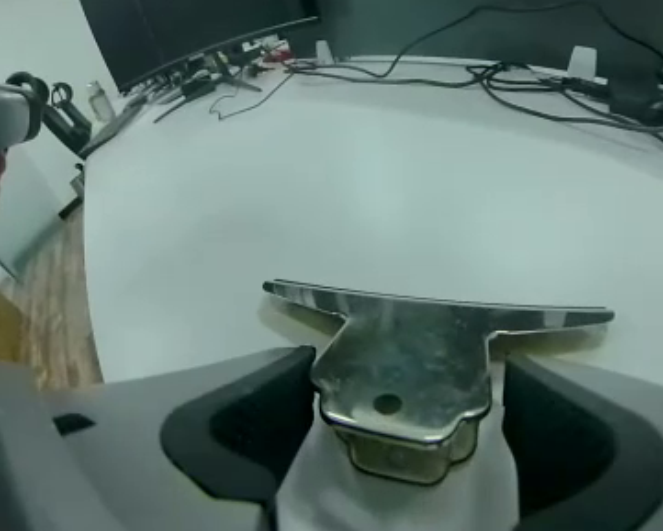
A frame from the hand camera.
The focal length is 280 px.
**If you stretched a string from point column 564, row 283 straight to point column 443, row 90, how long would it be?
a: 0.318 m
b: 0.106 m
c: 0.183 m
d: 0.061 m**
a

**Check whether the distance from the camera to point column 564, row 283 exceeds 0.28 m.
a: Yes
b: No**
b

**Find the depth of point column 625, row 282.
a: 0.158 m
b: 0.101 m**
b

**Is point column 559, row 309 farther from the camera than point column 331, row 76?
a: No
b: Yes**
a

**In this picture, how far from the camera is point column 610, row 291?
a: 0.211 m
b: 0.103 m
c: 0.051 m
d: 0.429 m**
b

